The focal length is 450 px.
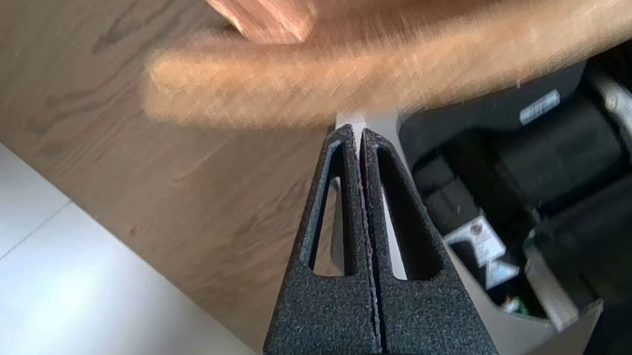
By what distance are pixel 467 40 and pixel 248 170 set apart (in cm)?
74.8

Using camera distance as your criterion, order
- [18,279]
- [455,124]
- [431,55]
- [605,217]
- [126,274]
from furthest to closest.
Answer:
[126,274] > [18,279] > [455,124] > [605,217] > [431,55]

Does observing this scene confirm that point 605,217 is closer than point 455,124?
Yes

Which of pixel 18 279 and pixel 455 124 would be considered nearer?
pixel 455 124

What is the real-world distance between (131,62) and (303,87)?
75.1 cm

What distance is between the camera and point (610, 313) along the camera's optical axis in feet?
0.766

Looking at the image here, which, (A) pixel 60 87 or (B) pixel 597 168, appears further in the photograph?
(A) pixel 60 87

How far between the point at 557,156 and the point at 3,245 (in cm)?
84.5

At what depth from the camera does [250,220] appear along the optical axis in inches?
35.08

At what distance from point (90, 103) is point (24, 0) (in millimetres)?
199

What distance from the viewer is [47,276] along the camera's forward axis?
76.9cm

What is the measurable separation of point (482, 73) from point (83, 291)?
2.821 feet

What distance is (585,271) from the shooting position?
27.0 centimetres

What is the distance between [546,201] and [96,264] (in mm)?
788

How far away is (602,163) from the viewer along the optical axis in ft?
1.701

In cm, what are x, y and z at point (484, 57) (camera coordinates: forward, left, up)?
(11.2, -4.3, 3.1)

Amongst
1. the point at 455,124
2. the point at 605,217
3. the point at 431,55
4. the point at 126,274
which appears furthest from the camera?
the point at 126,274

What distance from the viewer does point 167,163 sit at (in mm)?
854

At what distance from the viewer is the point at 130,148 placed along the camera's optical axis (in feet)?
2.788

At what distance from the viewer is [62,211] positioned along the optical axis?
88.3 centimetres

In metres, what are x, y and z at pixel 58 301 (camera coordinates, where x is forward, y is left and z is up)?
(0.756, 0.431, -0.208)

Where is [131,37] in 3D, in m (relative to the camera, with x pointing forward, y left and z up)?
(0.756, 0.317, 0.242)

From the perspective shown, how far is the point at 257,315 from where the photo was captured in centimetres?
100.3
